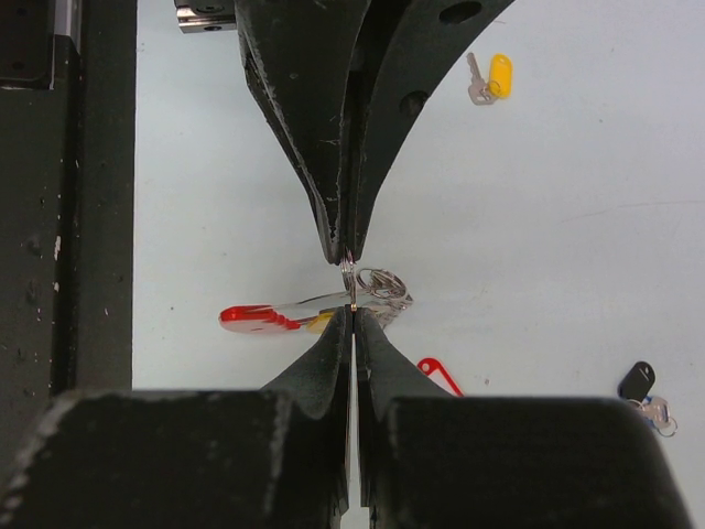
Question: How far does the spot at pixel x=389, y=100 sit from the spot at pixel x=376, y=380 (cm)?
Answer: 6.8 cm

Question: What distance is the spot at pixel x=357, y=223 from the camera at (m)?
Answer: 0.149 m

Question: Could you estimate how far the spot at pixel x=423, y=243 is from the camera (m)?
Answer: 0.342 m

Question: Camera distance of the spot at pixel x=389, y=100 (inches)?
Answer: 4.2 in

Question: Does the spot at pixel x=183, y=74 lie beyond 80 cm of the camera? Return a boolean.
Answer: false

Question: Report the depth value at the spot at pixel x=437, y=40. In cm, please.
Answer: 8.9 cm

